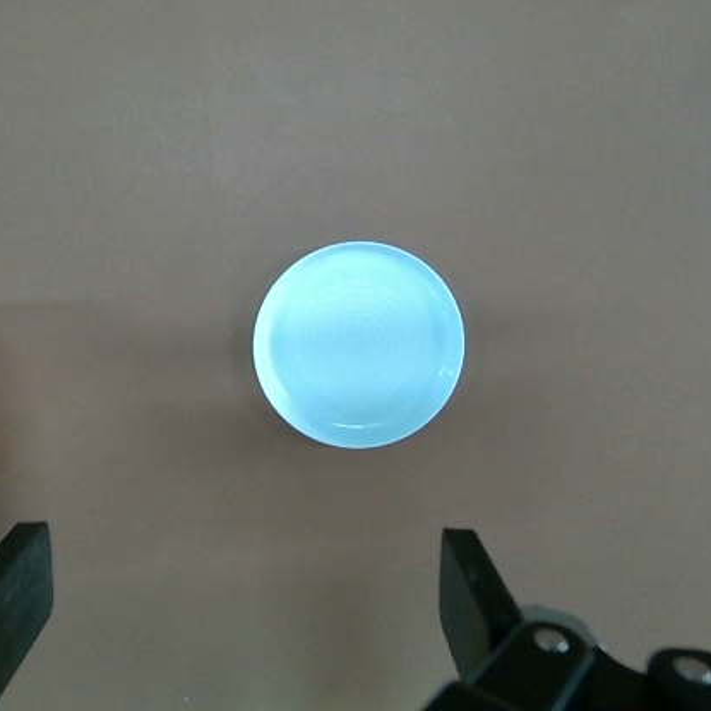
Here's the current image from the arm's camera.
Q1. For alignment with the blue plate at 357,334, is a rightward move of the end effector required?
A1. yes

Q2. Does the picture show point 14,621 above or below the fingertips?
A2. below

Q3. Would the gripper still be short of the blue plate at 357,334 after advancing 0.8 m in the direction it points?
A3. no

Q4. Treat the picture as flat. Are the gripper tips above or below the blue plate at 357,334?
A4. below

